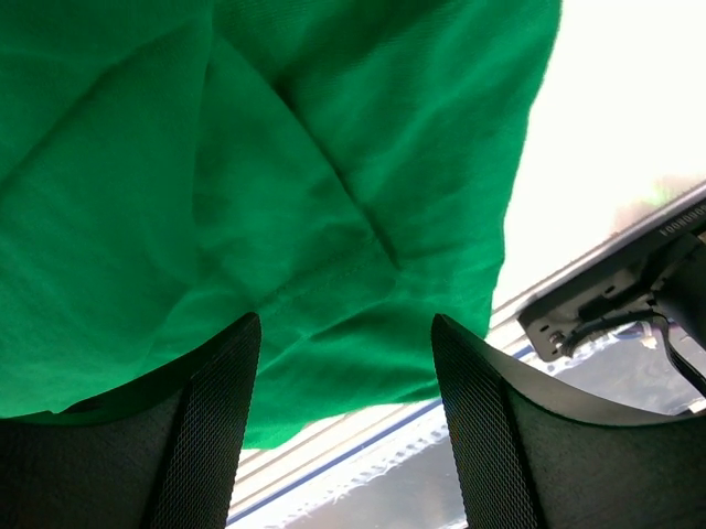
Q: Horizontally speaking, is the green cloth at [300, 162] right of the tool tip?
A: no
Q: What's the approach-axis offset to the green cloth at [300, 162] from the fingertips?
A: 1.9 cm
